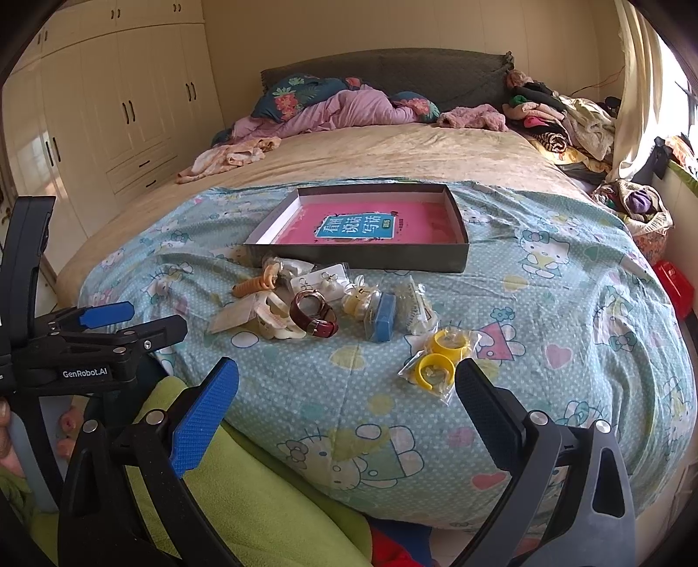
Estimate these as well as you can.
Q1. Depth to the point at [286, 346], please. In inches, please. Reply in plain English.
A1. The point at [286, 346] sits about 10.6 inches away.

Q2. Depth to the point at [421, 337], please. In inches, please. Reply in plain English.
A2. The point at [421, 337] sits about 10.3 inches away.

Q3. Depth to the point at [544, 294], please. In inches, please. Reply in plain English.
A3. The point at [544, 294] sits about 10.2 inches away.

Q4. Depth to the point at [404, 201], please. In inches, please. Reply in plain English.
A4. The point at [404, 201] sits about 19.0 inches away.

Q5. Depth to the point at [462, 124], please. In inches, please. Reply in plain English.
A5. The point at [462, 124] sits about 47.0 inches away.

